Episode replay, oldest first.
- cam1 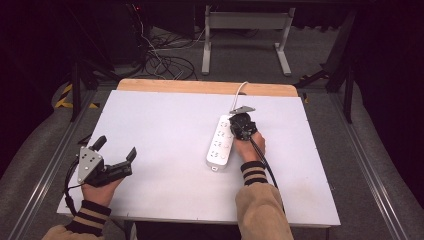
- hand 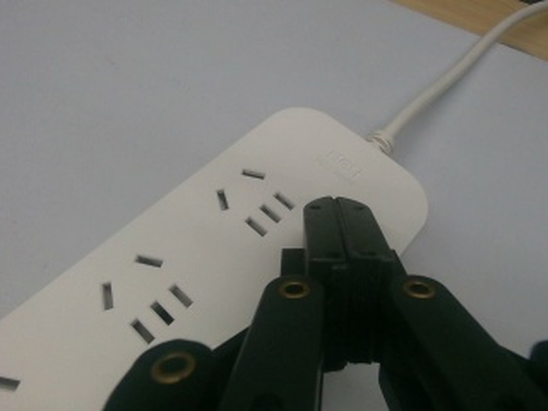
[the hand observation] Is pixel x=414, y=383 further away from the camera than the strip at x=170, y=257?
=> no
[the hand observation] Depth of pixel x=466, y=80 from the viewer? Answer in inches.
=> about 8.2 in
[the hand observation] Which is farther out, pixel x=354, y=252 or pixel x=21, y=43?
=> pixel x=21, y=43
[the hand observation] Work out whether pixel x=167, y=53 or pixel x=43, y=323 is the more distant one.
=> pixel x=167, y=53
